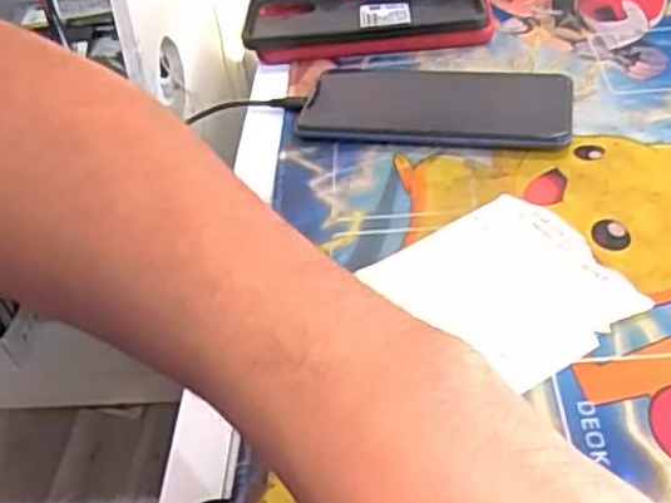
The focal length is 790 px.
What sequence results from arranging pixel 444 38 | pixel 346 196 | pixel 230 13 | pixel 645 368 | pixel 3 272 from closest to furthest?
pixel 3 272 < pixel 645 368 < pixel 346 196 < pixel 444 38 < pixel 230 13

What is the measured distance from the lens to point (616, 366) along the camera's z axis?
1.096ft

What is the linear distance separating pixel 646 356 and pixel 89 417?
1493mm

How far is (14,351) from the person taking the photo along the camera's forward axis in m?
1.638

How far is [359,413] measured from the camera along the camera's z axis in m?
0.170

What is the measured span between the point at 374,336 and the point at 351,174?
270 mm

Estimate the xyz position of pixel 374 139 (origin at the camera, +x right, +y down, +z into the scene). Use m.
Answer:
(0.023, -0.065, 0.458)

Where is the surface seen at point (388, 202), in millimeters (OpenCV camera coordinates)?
(29, -27, 425)

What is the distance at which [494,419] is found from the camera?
174 millimetres

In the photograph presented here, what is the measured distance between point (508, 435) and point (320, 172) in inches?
11.74

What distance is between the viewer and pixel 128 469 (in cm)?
153.5

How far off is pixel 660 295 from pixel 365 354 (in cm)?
22.5

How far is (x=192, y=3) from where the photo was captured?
3.977 feet

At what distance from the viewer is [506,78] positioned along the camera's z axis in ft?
1.595

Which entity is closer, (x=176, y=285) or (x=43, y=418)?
(x=176, y=285)

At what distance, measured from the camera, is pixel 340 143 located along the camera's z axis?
1.521 ft

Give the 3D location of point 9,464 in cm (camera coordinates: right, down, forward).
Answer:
(-64.9, 42.4, 159.9)

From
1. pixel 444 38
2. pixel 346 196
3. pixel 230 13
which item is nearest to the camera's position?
pixel 346 196

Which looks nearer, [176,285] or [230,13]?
[176,285]

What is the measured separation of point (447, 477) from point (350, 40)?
0.410 m

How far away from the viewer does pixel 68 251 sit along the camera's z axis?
215 mm

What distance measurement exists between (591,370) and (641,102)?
20.6 cm

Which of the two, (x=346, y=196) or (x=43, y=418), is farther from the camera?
(x=43, y=418)
